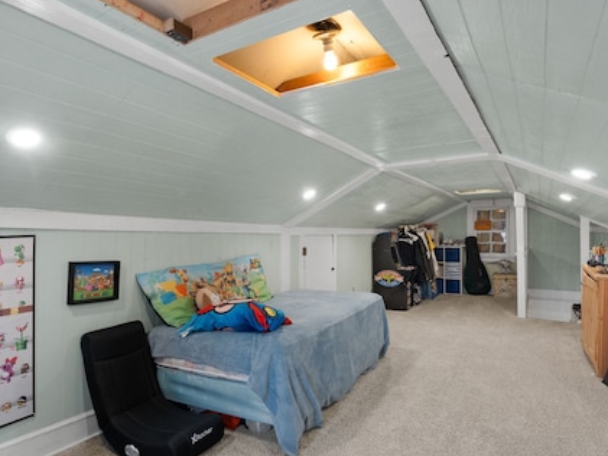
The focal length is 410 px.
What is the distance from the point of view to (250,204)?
3924mm

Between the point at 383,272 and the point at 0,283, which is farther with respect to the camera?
the point at 383,272

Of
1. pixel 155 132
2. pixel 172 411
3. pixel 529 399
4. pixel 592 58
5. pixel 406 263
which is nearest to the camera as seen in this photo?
pixel 592 58

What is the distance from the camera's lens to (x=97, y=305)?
9.39 ft

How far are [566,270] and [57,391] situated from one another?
856 cm

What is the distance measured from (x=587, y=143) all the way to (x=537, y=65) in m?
1.03

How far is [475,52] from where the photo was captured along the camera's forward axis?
152cm

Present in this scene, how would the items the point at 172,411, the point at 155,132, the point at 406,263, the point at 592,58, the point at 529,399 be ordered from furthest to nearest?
the point at 406,263 > the point at 529,399 > the point at 172,411 > the point at 155,132 > the point at 592,58

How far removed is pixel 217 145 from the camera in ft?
8.71

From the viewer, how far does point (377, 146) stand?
3.50m

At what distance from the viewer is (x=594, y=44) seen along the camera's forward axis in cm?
105

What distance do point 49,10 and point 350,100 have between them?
152 centimetres

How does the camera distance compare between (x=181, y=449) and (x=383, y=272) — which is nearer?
(x=181, y=449)

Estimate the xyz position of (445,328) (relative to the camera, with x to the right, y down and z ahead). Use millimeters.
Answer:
(1952, 1392, 5695)

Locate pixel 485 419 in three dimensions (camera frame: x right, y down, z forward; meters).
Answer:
(1.31, 1.39, 2.98)

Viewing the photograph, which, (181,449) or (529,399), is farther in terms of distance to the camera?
(529,399)

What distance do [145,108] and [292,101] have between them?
827 millimetres

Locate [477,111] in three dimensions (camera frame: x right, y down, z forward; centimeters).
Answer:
(104, -70, 249)

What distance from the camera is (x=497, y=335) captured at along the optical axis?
17.3ft

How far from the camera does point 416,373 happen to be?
3952mm

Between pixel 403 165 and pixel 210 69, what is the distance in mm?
2692

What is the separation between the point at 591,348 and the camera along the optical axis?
4027 millimetres

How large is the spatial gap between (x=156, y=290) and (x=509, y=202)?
7.58 meters
